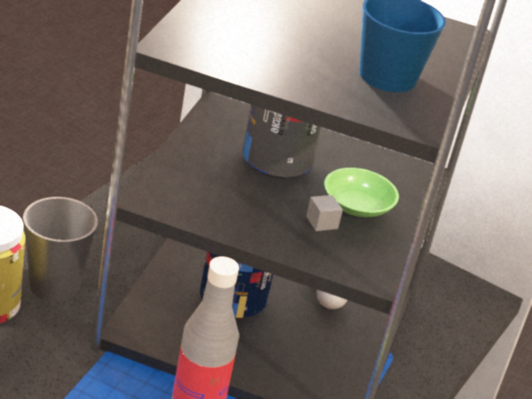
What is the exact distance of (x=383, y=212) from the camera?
139.3 centimetres

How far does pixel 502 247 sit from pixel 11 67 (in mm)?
1936

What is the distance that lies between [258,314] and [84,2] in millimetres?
2289

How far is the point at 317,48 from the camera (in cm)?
130.8

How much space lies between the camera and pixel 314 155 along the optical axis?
1.456 m

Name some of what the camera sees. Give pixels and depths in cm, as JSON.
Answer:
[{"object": "cup", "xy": [56, 257], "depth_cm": 147.1}, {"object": "bowl", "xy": [362, 191], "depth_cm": 144.6}]

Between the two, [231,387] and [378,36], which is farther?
[231,387]

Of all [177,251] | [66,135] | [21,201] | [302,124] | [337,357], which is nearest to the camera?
[302,124]

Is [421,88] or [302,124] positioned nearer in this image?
[421,88]

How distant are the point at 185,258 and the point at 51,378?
274 mm

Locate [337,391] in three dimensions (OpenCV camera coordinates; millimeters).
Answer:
(86, 229, 1454)

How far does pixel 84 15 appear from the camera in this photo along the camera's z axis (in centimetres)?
358.2

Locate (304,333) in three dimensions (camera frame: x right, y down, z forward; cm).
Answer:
(4.8, 16.8, 152.9)

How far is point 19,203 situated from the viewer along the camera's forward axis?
2798mm

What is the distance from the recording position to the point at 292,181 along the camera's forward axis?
1447 millimetres

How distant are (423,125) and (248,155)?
0.296 meters

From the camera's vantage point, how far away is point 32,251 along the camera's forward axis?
1.480 meters

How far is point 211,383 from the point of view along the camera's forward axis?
1.322m
